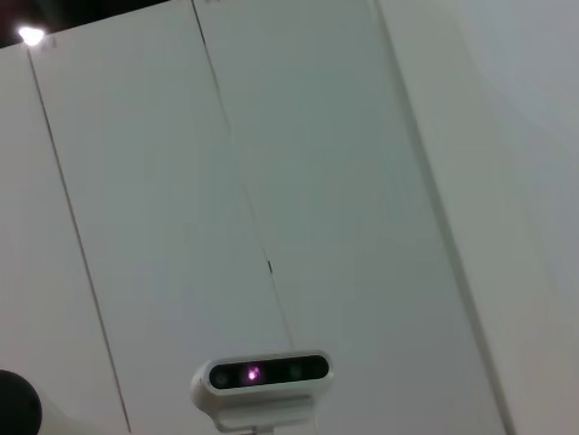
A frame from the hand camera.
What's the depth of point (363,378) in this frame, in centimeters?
Approximately 139.5 cm.
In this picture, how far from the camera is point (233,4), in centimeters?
Point (233,4) sits about 145.3 cm away.
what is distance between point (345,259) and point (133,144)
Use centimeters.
Close to 47.1 cm.
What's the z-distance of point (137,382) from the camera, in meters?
About 1.409 m from the camera.
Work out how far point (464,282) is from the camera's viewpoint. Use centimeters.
About 134.8 cm.
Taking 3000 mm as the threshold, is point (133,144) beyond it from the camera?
no
